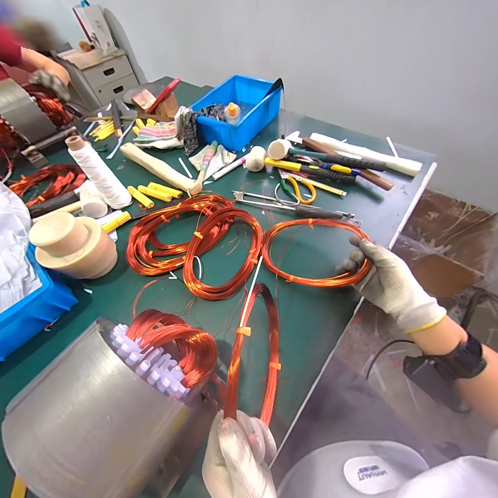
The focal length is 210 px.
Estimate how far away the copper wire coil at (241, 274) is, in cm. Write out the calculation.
Edge pixels: (222, 208), (222, 300)
True size ~ 19.5 cm
Size in the image = 300 - 208 = 92 px
Depth = focal length * true size / size in the image = 210 * 19.5 / 92 = 44.5 cm
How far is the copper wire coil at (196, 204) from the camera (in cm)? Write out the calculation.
Edge pixels: (125, 250), (233, 206)
True size ~ 26.5 cm
Size in the image = sqrt((233 - 125)**2 + (250 - 206)**2) = 117 px
Depth = focal length * true size / size in the image = 210 * 26.5 / 117 = 47.6 cm
